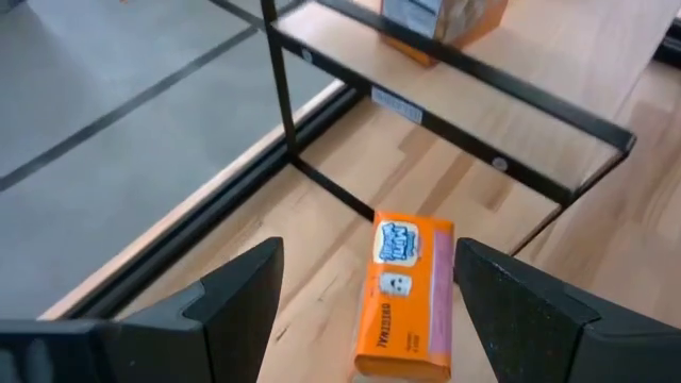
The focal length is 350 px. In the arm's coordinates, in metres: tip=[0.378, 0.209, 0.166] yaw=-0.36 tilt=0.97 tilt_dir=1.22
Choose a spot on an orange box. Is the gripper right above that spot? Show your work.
Orange box: pixel (410, 293)
Going straight down, the gripper lands at: (368, 302)
Error right in the picture ~ 0.019 m
Error up in the picture ~ 0.004 m
Picture right, in the arm's axes = (cos(yaw), sin(yaw)) = (cos(-0.36), sin(-0.36)) = (0.936, -0.352)
Picture up, in the arm's axes = (-sin(yaw), cos(yaw)) = (0.352, 0.936)
Move = error right * picture right + error up * picture up = 0.019 * (0.936, -0.352) + 0.004 * (0.352, 0.936) = (0.019, -0.003) m
Goal = tip + move = (0.378, 0.209) + (0.019, -0.003) = (0.397, 0.206) m
Distance to move = sqrt(0.019**2 + (-0.003)**2) = 0.019 m
Lined up (within 0.02 m)? 0.019 < 0.02, so yes
